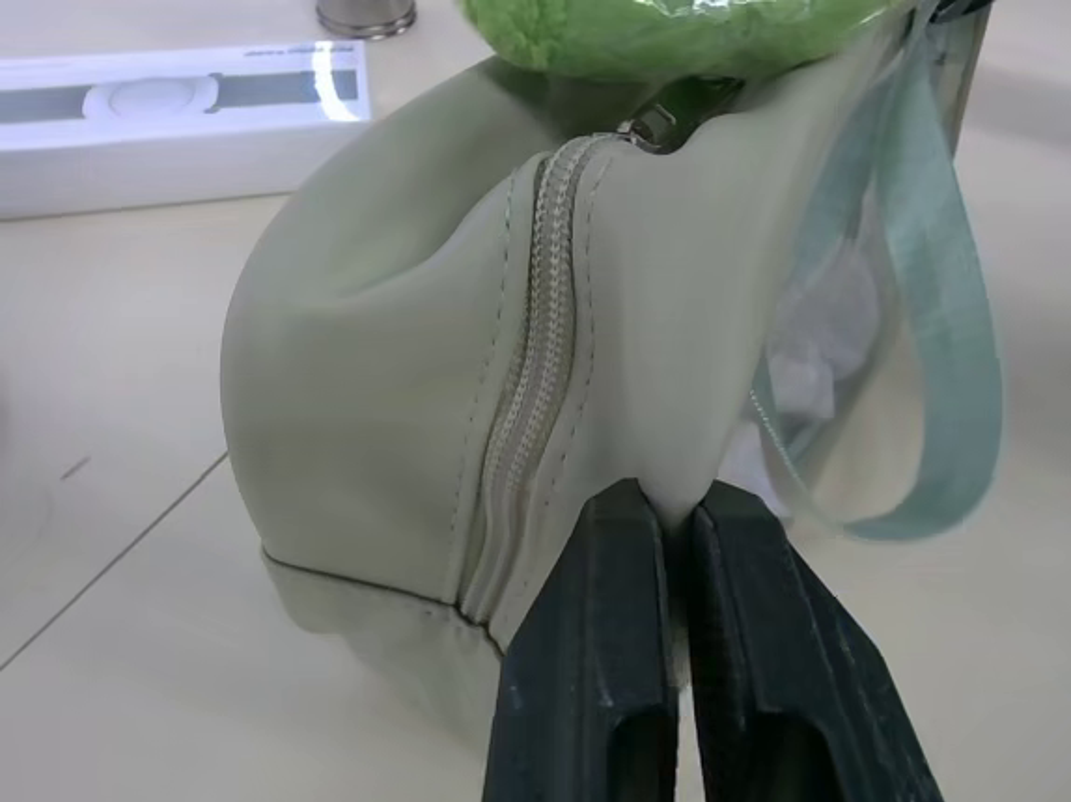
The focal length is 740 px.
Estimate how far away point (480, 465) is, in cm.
11.6
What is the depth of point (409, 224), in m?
0.123
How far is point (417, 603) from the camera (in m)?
0.137
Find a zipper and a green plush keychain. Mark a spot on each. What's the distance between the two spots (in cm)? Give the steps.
Zipper: at (665, 122), depth: about 11.5 cm
Green plush keychain: at (579, 38), depth: about 11.0 cm
Gap in the image plane: about 1.7 cm
Depth gap = 11.5 - 11.0 = 0.5 cm
Straight-line distance = sqrt(gap in the image plane^2 + depth gap^2) = sqrt(1.7^2 + 0.5^2) = 1.8 cm
